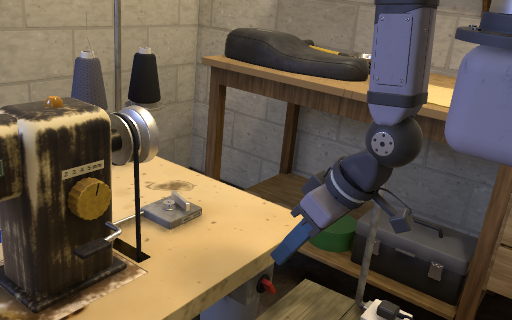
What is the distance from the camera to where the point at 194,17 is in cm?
279.7

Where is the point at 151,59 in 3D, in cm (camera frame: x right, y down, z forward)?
(-23.4, -22.5, 107.6)

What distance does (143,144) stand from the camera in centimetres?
72.1

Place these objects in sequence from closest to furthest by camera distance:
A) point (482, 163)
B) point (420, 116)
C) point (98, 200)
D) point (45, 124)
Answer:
point (45, 124)
point (98, 200)
point (420, 116)
point (482, 163)

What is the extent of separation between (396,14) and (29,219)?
503mm

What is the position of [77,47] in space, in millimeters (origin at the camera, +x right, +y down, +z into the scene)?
(-833, -525, 2246)

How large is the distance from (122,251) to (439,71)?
1.712 meters

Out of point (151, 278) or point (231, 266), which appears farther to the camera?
point (231, 266)

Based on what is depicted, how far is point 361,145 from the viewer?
2.381 metres

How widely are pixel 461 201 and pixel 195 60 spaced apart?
1.686 meters

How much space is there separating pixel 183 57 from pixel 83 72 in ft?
6.268

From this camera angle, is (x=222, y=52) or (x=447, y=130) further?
(x=222, y=52)

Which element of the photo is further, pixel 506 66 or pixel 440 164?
pixel 440 164

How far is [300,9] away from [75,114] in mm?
1985

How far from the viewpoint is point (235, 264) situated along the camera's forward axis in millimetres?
769

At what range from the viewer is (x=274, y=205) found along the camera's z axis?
3.228 ft

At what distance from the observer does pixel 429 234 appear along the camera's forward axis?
1716 millimetres

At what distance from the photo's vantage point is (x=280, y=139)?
2.665m

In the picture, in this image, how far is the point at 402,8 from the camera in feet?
1.788

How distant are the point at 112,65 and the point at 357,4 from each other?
4.058 feet

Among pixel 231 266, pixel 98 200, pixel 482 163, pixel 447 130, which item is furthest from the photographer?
pixel 482 163

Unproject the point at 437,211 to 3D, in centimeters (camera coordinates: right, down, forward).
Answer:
(84.0, 23.8, 222.7)

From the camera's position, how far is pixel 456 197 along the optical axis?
2.160 m
